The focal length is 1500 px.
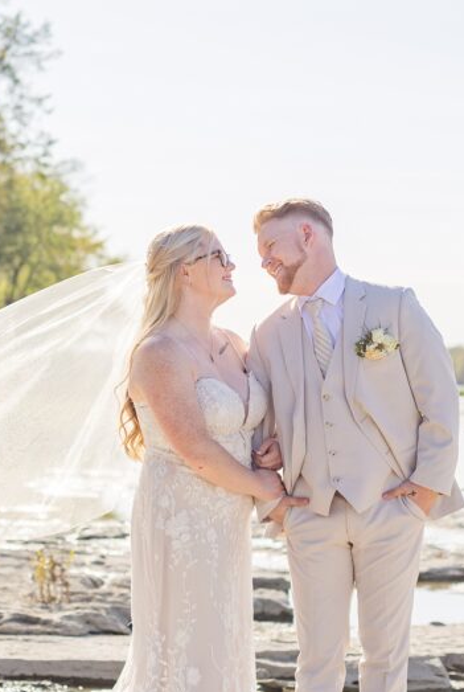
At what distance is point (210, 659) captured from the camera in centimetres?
573

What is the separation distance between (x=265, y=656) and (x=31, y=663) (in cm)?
145

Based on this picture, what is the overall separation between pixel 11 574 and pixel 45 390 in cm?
611

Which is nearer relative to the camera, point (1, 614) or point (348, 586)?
point (348, 586)

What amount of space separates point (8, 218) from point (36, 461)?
43.1 m

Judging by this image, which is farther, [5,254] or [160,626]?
[5,254]

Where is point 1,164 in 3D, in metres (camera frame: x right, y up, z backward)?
(-7.56, 5.95, -49.22)

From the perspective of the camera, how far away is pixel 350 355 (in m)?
5.71

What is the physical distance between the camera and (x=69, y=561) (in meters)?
11.8

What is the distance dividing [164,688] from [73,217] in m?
49.3

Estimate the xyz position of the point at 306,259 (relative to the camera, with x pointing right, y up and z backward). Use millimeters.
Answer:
(286, 332, -5820)

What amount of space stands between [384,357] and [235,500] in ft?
2.62

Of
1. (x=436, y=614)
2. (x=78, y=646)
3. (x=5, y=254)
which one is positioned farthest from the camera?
(x=5, y=254)

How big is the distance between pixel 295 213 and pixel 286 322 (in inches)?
17.1

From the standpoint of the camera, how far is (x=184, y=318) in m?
5.80

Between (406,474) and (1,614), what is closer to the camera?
(406,474)

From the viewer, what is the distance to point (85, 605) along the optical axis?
10803 mm

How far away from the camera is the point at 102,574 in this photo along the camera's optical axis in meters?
12.8

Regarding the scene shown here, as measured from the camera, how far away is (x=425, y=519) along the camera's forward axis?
5753 mm

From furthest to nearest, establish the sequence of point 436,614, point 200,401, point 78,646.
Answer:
point 436,614
point 78,646
point 200,401

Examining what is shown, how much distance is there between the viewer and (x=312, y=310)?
584 cm

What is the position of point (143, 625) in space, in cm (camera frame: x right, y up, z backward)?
(-34, -108, -583)

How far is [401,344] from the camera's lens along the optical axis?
573 cm
